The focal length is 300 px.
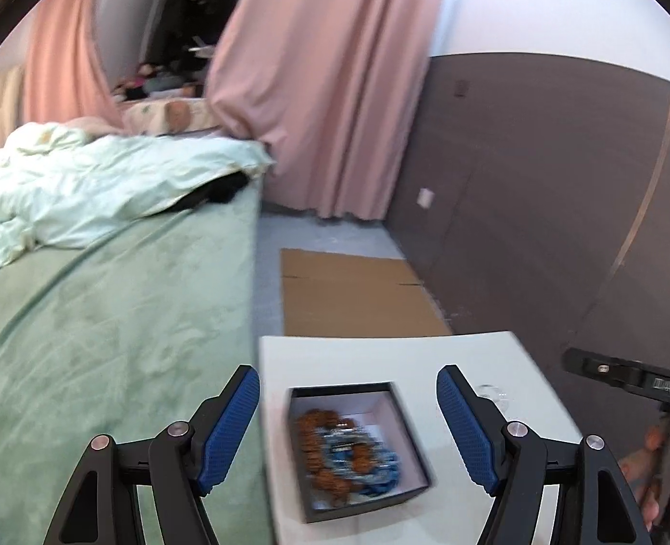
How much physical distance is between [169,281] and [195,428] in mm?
412

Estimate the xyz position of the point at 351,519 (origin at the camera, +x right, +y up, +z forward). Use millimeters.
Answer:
(12, -219, 196)

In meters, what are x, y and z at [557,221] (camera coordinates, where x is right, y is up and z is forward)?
(0.664, 0.164, 0.695)

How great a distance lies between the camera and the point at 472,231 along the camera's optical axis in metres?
1.093

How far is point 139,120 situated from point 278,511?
187.7 centimetres

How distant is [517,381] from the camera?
0.380 m

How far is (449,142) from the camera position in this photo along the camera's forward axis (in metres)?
1.250

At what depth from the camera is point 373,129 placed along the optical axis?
4.991ft

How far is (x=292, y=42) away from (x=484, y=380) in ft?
5.243

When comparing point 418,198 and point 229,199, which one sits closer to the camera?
point 229,199

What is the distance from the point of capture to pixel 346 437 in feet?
0.818

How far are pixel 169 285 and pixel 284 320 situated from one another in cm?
65.5

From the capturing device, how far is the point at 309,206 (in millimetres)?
1775

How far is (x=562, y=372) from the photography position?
2.048 ft

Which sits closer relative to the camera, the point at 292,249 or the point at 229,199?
the point at 229,199

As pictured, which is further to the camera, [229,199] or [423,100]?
[423,100]

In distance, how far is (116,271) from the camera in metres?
0.400

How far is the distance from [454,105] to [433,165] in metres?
0.344

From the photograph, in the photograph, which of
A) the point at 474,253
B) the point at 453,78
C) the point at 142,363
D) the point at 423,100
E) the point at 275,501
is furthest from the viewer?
the point at 423,100

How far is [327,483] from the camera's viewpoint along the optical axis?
0.192 m

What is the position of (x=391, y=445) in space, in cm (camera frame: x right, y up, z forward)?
(5.6, -17.1, 25.5)

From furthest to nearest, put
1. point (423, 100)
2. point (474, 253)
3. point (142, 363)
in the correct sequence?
point (423, 100)
point (474, 253)
point (142, 363)

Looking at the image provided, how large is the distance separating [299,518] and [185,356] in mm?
222
